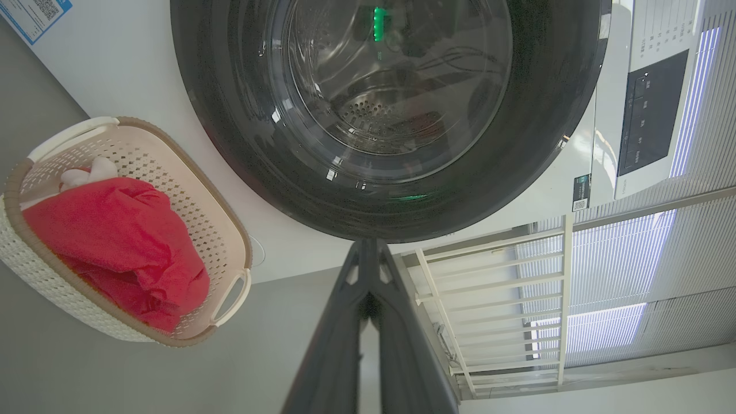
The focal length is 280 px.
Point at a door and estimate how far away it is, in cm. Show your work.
Position in the image: (230, 144)
Edges: (200, 121), (578, 121)
Apparent size = 578 − 200 = 378 px
Real size ≈ 47.6 cm
Distance = focal length × real size / apparent size = 280 × 47.6 / 378 = 35.3 cm
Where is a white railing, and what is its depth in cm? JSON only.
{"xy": [567, 299], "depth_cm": 191.8}
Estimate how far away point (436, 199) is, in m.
0.421
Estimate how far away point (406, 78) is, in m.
0.379
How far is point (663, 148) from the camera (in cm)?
39.2
